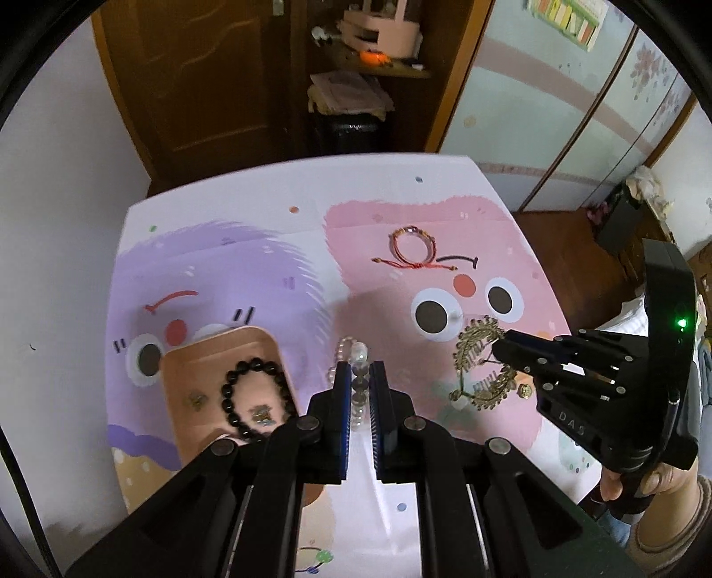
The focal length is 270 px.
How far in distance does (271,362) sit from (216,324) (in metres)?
0.085

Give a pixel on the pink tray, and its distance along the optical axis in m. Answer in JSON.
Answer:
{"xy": [178, 378], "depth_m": 0.243}

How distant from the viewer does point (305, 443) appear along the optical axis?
7.3 centimetres

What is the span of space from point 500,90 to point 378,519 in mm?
1087

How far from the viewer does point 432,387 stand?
0.283 meters

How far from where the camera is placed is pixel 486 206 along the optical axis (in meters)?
0.413

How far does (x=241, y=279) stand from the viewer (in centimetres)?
31.2

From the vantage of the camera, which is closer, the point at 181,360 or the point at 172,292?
the point at 181,360

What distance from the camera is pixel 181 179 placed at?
123.4cm

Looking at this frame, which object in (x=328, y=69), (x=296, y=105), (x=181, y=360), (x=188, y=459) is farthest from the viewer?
(x=296, y=105)

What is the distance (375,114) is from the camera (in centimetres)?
90.3

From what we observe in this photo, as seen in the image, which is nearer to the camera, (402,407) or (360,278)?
(402,407)

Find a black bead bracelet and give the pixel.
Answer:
[256,398]

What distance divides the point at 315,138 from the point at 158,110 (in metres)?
0.839

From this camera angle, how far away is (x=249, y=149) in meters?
1.250

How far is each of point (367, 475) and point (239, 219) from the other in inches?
14.01

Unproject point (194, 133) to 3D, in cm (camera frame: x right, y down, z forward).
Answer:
(-80.2, -84.8, 101.5)

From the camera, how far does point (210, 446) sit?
6.4 cm

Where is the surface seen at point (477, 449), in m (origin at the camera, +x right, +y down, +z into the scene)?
(0.038, 0.045, 0.069)
